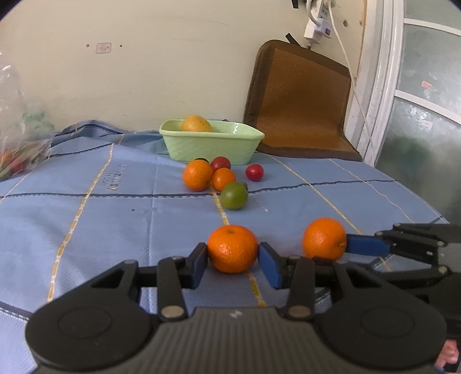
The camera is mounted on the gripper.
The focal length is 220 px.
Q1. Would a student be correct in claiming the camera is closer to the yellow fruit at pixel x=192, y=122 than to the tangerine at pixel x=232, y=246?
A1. No

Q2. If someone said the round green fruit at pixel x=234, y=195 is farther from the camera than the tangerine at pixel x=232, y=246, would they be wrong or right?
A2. Right

